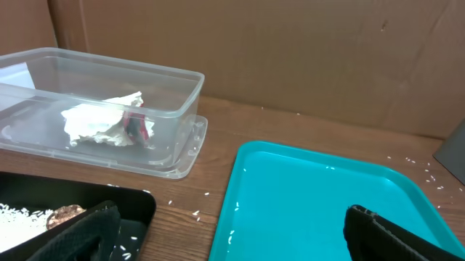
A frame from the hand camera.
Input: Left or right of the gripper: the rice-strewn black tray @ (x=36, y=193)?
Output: left
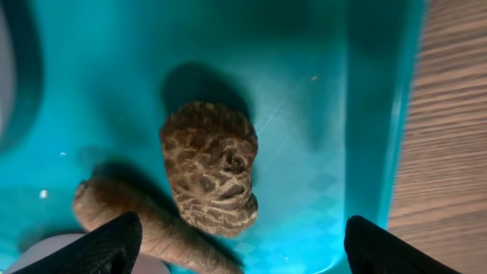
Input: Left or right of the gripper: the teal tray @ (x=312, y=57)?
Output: right
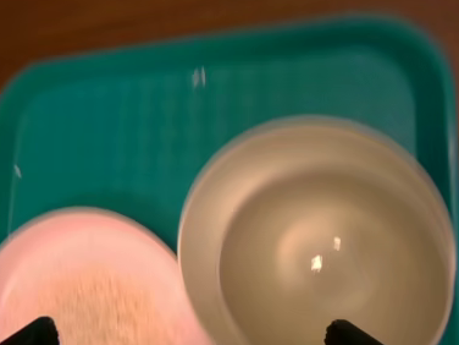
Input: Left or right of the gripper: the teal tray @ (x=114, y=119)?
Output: left
